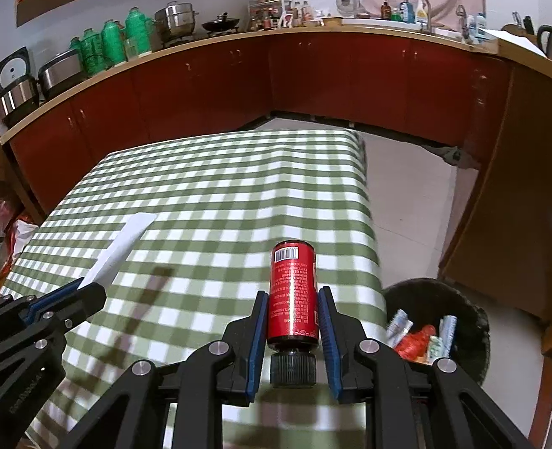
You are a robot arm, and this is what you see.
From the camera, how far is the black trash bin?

29.5 cm

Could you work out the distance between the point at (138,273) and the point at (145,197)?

13.2 cm

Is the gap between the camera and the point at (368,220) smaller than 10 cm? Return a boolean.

false

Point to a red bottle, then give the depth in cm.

(292,289), 11.2 cm

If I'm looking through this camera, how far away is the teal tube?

I can't see the teal tube here.

